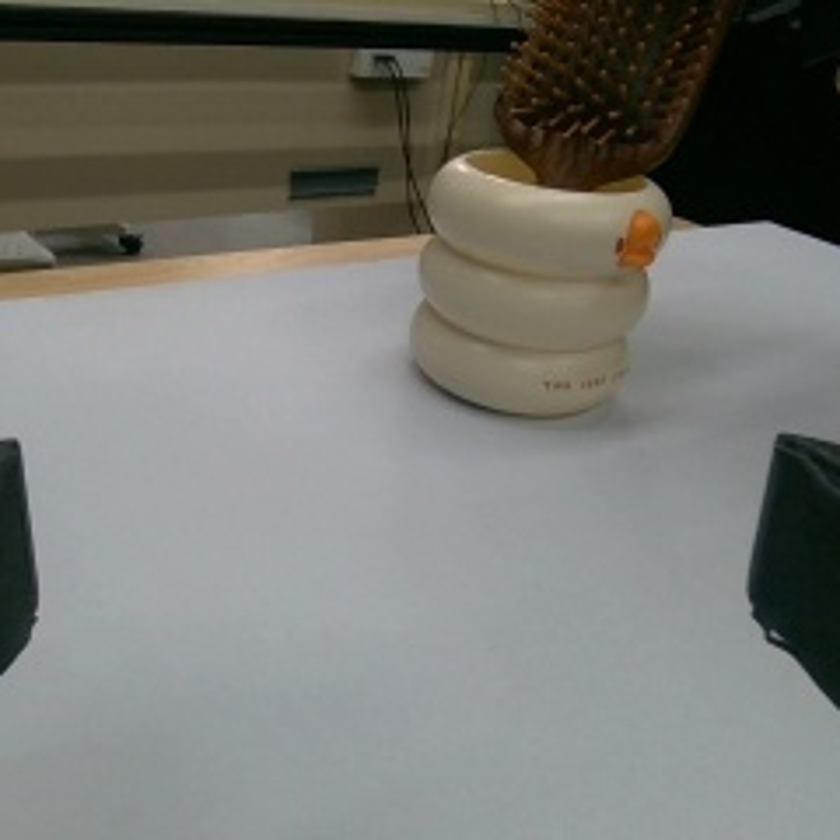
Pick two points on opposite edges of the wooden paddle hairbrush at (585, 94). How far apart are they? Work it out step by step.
True size ≈ 8.1 cm
Edge pixels: (502, 94), (701, 94)
Size in the image = 701 − 502 = 199 px
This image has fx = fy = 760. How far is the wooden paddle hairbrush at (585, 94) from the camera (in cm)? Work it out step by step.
Depth = focal length × true size ÷ size in the image = 760 × 8.1 ÷ 199 = 30.9 cm
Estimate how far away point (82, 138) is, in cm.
135.4
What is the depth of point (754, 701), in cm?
20.8
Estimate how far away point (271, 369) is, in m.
0.36
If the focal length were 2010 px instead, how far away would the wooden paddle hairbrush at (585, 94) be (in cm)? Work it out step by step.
Depth = focal length × true size ÷ size in the image = 2010 × 8.1 ÷ 199 = 81.8 cm
